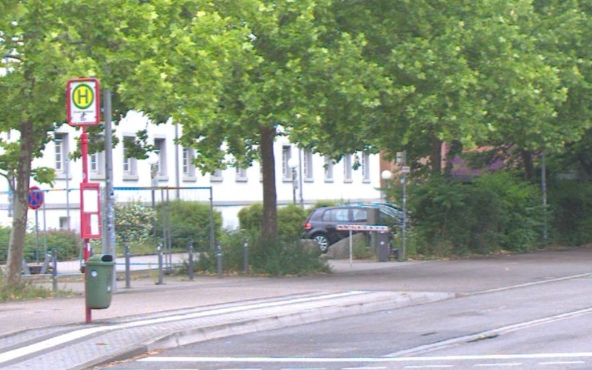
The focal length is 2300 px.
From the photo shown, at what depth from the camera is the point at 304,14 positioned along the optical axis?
157 feet

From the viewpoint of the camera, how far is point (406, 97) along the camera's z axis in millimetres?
54563

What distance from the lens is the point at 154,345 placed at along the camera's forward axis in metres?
28.1

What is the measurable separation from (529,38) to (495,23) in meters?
1.51

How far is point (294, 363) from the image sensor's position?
2653 cm

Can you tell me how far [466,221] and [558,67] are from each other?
12099 mm

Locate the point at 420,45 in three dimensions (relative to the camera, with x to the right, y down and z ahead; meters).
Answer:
(2.72, -3.02, 50.29)

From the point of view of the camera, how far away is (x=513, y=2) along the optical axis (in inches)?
2070

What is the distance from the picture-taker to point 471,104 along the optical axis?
50040mm

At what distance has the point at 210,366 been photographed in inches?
1042

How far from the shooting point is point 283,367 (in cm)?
2600

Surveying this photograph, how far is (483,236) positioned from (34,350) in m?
38.0

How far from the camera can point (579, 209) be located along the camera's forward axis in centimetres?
7722

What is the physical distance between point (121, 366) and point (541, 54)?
119ft

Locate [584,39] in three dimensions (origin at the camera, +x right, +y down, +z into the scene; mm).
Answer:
(7710, -3860, 62215)

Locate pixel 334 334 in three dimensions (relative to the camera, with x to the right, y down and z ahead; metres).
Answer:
(0.53, 2.04, 31.50)

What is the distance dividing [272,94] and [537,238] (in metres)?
25.5

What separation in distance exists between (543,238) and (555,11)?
11276 millimetres
